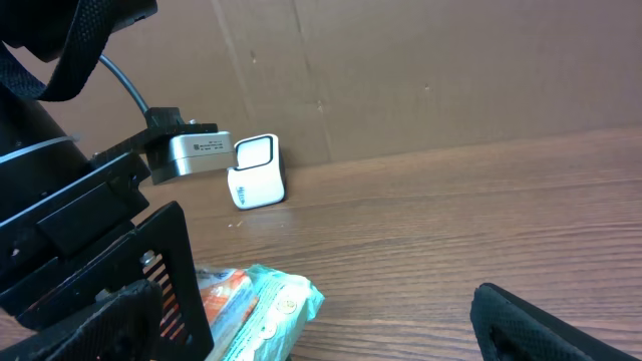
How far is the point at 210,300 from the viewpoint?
200 mm

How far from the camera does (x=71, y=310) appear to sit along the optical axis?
0.118 metres

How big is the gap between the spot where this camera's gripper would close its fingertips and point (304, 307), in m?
0.115

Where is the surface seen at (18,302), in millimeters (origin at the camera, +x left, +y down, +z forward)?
(101, 42, 109)

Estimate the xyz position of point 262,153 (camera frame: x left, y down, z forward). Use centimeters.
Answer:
(9.7, -4.4, 56.7)

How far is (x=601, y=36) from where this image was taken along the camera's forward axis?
463 millimetres

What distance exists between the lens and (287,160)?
2.224 feet

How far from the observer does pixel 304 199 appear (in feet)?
1.770

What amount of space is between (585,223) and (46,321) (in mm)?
443

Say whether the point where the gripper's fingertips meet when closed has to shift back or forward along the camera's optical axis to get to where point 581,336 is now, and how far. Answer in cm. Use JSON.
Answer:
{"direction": "back", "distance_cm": 3.2}

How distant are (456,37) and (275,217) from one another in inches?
15.69

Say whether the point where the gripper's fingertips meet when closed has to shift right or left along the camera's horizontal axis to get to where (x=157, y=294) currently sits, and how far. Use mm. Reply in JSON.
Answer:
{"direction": "left", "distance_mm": 47}

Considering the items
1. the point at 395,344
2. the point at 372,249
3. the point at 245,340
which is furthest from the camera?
the point at 372,249

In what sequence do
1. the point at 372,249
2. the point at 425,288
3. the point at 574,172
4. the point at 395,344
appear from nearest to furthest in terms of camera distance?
the point at 395,344
the point at 425,288
the point at 372,249
the point at 574,172

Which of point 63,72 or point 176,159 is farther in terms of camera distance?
point 176,159

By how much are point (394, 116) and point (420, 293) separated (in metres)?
0.352

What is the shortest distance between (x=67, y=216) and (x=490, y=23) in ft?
1.854

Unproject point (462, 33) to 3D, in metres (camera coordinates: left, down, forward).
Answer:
(-0.224, -0.225, 0.499)

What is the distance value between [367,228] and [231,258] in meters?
0.188

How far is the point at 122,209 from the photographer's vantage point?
134mm

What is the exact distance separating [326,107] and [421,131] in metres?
0.179

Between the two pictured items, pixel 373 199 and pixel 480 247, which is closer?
pixel 480 247

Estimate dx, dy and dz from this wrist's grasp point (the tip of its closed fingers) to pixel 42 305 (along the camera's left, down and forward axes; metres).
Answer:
(0.095, 0.009, 0.016)

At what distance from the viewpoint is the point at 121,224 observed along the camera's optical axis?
0.444ft

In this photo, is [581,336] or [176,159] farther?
[176,159]

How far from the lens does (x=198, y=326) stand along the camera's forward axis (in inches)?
6.44

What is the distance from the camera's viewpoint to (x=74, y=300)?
0.118 m
